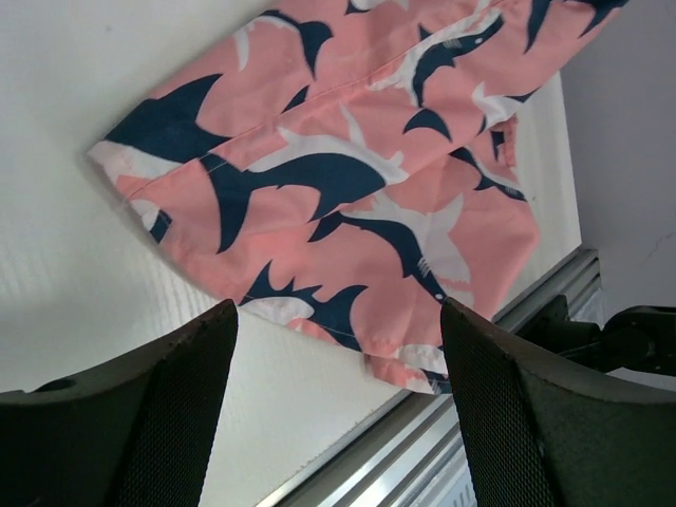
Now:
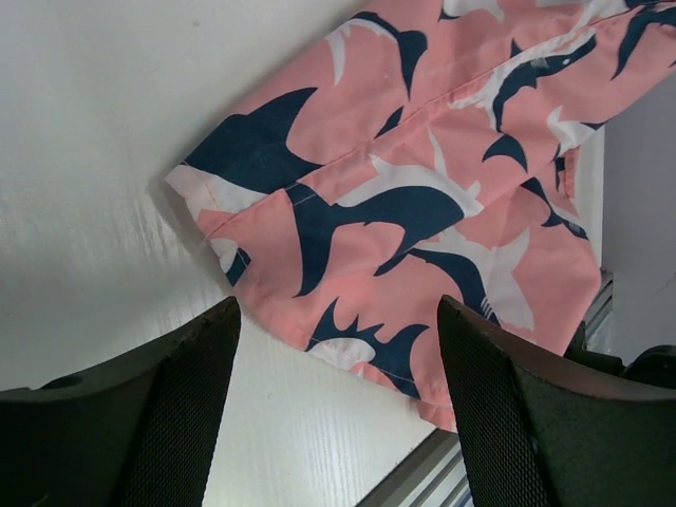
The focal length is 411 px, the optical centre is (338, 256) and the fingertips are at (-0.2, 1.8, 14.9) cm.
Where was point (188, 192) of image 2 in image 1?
[105, 161]
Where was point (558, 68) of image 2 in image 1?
[472, 47]
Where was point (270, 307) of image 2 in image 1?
[196, 263]
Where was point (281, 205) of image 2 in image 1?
[196, 173]
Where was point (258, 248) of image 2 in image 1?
[177, 209]
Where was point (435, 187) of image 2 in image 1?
[348, 154]
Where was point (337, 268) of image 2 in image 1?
[254, 226]
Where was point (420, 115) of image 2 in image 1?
[331, 94]
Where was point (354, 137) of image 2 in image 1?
[261, 113]
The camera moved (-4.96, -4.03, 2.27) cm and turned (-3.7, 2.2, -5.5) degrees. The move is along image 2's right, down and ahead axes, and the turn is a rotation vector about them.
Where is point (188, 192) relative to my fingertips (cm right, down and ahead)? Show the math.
Same point in image 1: (105, 161)
Lens distortion: small
Corrected for the turn = (105, 161) rotated by (3.7, -2.2, 5.5) degrees = (91, 106)
Parallax in x = 91 - 188 = -97 px
Pixels from centre = 91 - 338 = -247 px
Depth = (focal length * move right - pixels from centre * move ahead) / parallax = (411 * (-4.96) - (-247) * 2.27) / (-97) = (-2038.56 - (-560.69)) / (-97) = -1477.87 / (-97) = 15.2 cm
Right of the camera = (x - centre x) * depth / focal length = (188 - 338) * 15.2 / 411 = -5.5 cm
Down from the camera = (y - centre y) * depth / focal length = (192 - 256) * 15.2 / 411 = -2.4 cm
From the fingertips = (right, down, depth) - fingertips = (-5.5, -2.4, 15.2) - (-0.2, 1.8, 14.9) = (-5.3, -4.2, 0.3) cm
Is that point where the fingertips would close? no
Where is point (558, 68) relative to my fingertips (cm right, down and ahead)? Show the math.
Same point in image 1: (472, 47)
Lens distortion: small
Corrected for the turn = (472, 47) rotated by (3.7, -2.2, 5.5) degrees = (480, 29)
Parallax in x = 480 - 558 = -78 px
Pixels from centre = 480 - 338 = 142 px
Depth = (focal length * move right - pixels from centre * move ahead) / parallax = (411 * (-4.96) - 142 * 2.27) / (-78) = (-2038.56 - 322.34) / (-78) = -2360.9 / (-78) = 30.3 cm
Right of the camera ≈ 16.5 cm
Down from the camera ≈ -14.1 cm
From the fingertips = (right, down, depth) - fingertips = (16.5, -14.1, 30.3) - (-0.2, 1.8, 14.9) = (16.7, -15.9, 15.4) cm
Is that point where the fingertips would close? no
